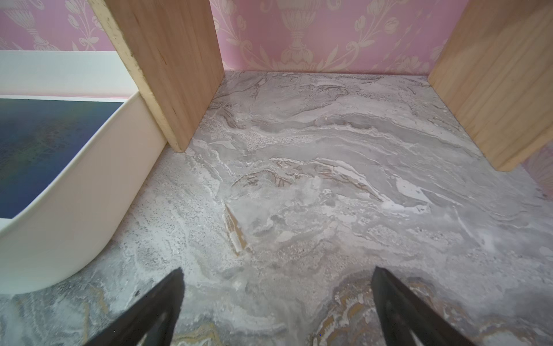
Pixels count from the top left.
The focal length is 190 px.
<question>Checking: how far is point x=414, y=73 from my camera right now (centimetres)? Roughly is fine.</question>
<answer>40 centimetres</answer>
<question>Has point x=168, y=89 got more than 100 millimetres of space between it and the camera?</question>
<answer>yes</answer>
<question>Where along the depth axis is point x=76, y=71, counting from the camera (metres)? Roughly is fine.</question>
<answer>0.28 metres</answer>
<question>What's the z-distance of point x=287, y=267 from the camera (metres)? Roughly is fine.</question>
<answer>0.16 metres</answer>
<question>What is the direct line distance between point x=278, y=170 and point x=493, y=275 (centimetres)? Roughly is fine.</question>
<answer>20 centimetres</answer>
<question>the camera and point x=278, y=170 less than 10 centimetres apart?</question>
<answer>no</answer>
